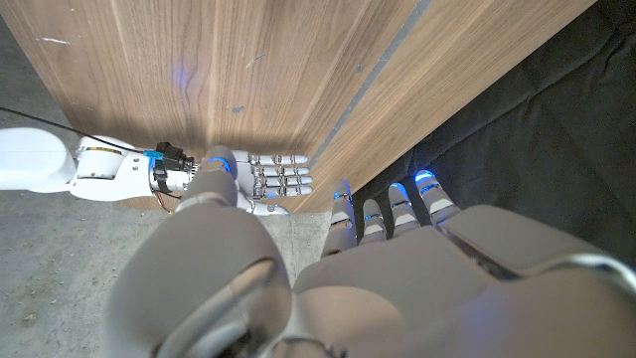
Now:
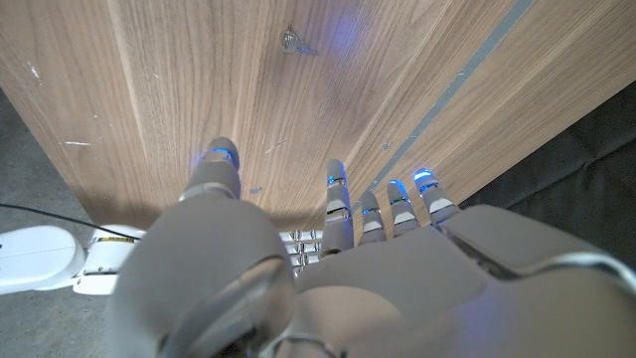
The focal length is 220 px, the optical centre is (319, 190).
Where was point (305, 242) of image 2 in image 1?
[285, 166]
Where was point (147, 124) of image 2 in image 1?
[127, 24]
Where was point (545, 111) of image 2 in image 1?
[501, 42]
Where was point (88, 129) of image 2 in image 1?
[66, 25]
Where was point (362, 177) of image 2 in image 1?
[337, 101]
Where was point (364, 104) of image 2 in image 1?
[338, 20]
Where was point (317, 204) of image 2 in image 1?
[296, 128]
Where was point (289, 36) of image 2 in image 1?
out of view
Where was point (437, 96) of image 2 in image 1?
[405, 17]
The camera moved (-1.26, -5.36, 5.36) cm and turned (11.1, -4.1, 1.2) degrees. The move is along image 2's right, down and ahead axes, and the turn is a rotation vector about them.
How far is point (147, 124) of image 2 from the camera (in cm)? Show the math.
In image 1: (127, 24)
Lens distortion: small, but non-square pixels can throw off triangulation
Estimated depth ~ 26.5 cm
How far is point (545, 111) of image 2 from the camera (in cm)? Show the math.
In image 1: (501, 42)
Lens distortion: small, but non-square pixels can throw off triangulation
Estimated depth ~ 34.1 cm
